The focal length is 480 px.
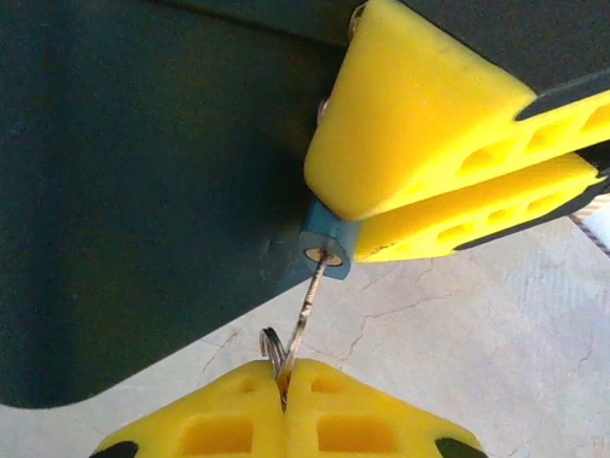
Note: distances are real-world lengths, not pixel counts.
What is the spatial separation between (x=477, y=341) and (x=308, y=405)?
25.7 cm

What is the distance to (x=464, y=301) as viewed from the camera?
0.324 meters

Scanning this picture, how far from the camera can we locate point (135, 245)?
66 mm

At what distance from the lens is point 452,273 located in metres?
0.337

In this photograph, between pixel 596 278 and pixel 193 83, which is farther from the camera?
pixel 596 278

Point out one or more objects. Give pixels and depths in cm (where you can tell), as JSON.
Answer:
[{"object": "blue padlock", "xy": [327, 245], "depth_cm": 9.2}, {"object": "key", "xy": [309, 303]}, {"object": "dark tin", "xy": [82, 161]}]

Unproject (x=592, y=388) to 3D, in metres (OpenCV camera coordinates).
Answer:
(0.203, 0.112, 0.347)

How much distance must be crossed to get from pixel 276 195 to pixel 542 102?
0.160ft

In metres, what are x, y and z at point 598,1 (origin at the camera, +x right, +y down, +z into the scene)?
(0.047, -0.036, 0.076)

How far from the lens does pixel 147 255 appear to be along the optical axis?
6.9 cm

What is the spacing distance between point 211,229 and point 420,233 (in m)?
0.048

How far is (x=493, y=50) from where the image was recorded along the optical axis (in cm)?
7.4

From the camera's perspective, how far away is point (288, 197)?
9.8cm

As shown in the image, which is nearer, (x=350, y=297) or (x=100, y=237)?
(x=100, y=237)

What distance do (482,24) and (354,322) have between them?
0.194 metres

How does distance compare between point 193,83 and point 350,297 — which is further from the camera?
point 350,297

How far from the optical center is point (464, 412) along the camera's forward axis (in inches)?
10.10

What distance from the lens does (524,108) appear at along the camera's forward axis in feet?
0.237
